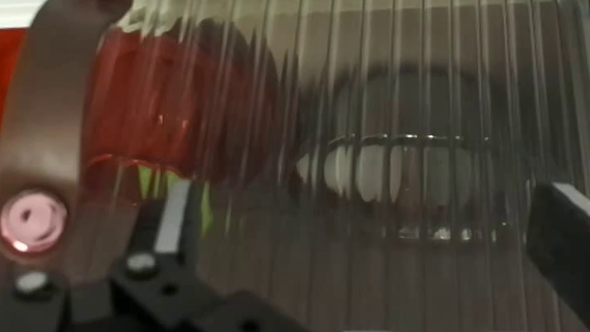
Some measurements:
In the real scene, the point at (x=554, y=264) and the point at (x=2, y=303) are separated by 12.6 cm, point to point.
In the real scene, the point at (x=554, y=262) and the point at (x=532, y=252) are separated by 1.3 cm, point to point.
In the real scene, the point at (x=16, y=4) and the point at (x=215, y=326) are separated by 29.0 cm, point to point.
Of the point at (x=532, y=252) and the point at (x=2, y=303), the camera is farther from the point at (x=532, y=252).
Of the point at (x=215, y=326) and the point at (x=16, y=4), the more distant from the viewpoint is the point at (x=16, y=4).
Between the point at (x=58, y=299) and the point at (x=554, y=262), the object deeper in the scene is the point at (x=554, y=262).
